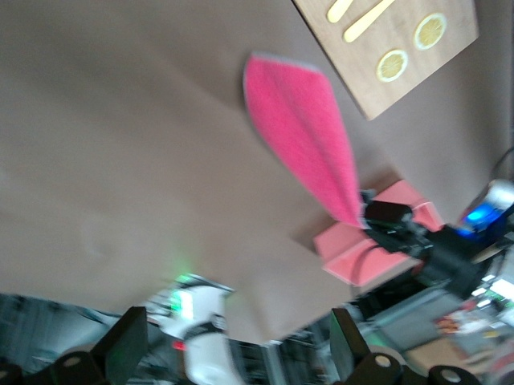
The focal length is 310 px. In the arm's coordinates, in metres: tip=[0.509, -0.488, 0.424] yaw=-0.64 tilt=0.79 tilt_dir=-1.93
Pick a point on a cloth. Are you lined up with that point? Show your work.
Cloth: at (300, 132)
Spot straight below the gripper: (170, 26)
Gap right in the image ~ 0.183 m
Gap up in the image ~ -0.169 m
Image right, in the arm's axes = (cos(yaw), sin(yaw)) = (cos(-0.64), sin(-0.64)) = (0.802, -0.597)
Image up, in the arm's axes = (-sin(yaw), cos(yaw)) = (0.597, 0.802)
Move = gap right * image right + gap up * image up = 0.183 * (0.802, -0.597) + (-0.169) * (0.597, 0.802) = (0.046, -0.245) m
Goal = tip + move = (0.509, -0.488) + (0.046, -0.245) = (0.555, -0.733) m
Length of the move = sqrt(0.046**2 + (-0.245)**2) = 0.249 m
Lined up (within 0.02 m)? 0.249 >= 0.02, so no
